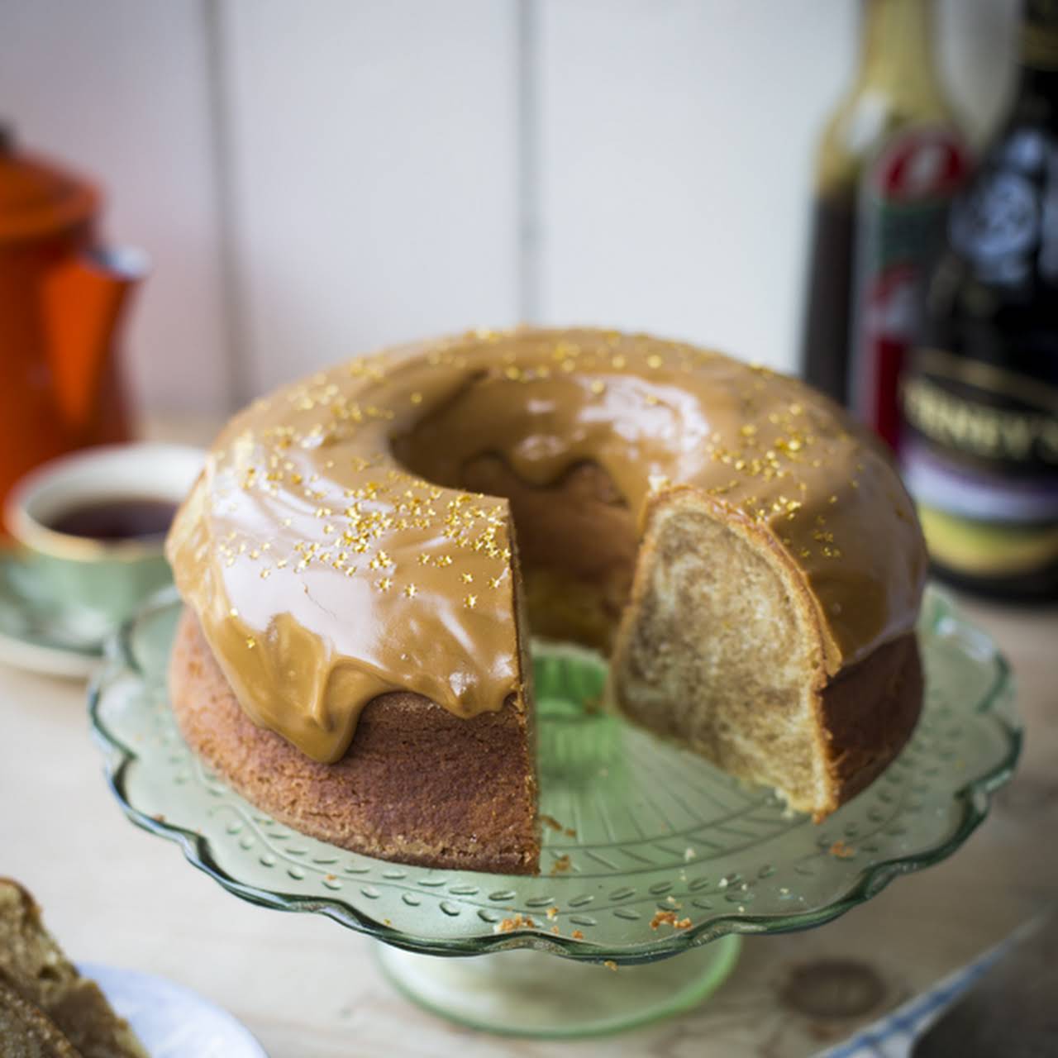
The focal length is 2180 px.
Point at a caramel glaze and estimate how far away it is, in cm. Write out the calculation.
Position in the image: (442, 556)
Edges: (173, 562), (887, 456)
Apparent size = √((887 - 173)² + (562 - 456)²) = 722 px
Actual size ≈ 22.7 cm
Distance from the camera = focal length × actual size / apparent size = 2180 × 22.7 / 722 = 68.5 cm
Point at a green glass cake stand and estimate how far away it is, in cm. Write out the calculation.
Position in the image: (598, 839)
Edges: (135, 820), (985, 813)
Apparent size = √((985 - 135)² + (820 - 813)²) = 850 px
Actual size ≈ 26.7 cm
Distance from the camera = focal length × actual size / apparent size = 2180 × 26.7 / 850 = 68.5 cm
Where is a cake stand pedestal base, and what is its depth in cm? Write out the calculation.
Position in the image: (556, 987)
Edges: (397, 987), (722, 981)
Apparent size = √((722 - 397)² + (987 - 981)²) = 325 px
Actual size ≈ 10.5 cm
Distance from the camera = focal length × actual size / apparent size = 2180 × 10.5 / 325 = 70.4 cm
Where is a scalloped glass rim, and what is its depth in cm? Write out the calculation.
Position in the image: (584, 948)
Edges: (133, 821), (1009, 777)
Apparent size = √((1009 - 133)² + (821 - 777)²) = 877 px
Actual size ≈ 26.3 cm
Distance from the camera = focal length × actual size / apparent size = 2180 × 26.3 / 877 = 65.4 cm
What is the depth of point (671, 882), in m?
0.66
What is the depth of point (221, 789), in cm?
68.8
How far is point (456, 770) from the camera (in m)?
0.66
